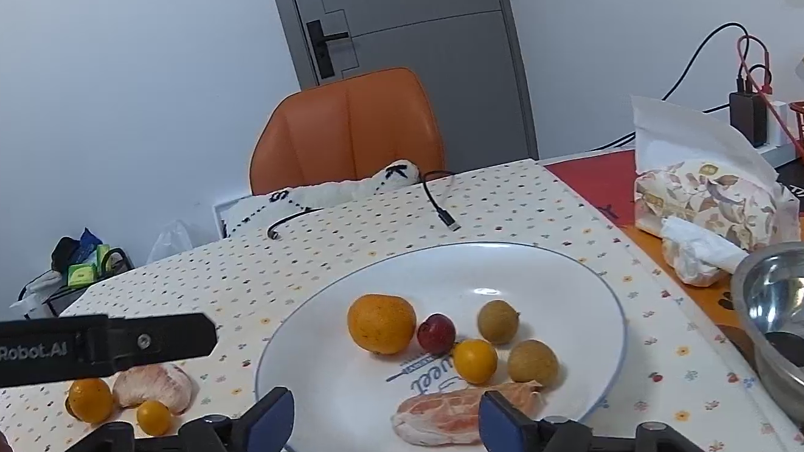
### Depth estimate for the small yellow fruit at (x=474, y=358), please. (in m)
The small yellow fruit at (x=474, y=358) sits about 0.237 m away.

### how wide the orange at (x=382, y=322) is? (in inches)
It's about 1.7 in across.

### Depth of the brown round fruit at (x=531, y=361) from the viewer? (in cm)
Estimated at 22.2 cm.

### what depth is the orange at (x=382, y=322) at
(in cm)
Estimated at 27.0 cm.

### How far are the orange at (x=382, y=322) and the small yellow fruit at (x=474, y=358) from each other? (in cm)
Around 6.2 cm, point to point.

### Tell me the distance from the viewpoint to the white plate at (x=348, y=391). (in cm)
Depth: 27.1 cm.

